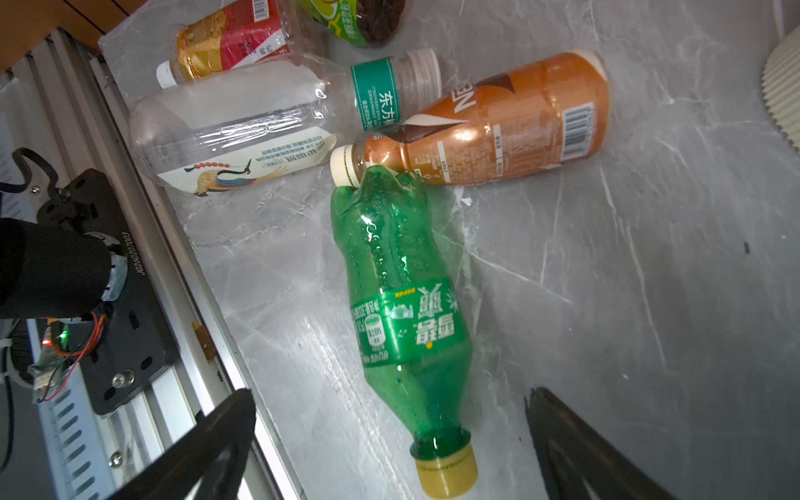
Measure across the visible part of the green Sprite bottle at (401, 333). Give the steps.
True size ≈ 5.6 cm
Edges: (358, 344), (463, 319)
Size in pixels = √((463 − 358)² + (344 − 319)²) = 108 px
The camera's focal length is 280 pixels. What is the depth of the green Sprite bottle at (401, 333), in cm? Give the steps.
Distance = focal length × true size ÷ size in pixels = 280 × 5.6 ÷ 108 = 14.5 cm
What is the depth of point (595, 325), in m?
0.173
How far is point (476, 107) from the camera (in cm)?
15.5
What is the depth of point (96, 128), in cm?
28.9
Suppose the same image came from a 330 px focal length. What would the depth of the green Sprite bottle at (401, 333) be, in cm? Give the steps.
Distance = focal length × true size ÷ size in pixels = 330 × 5.6 ÷ 108 = 17.1 cm
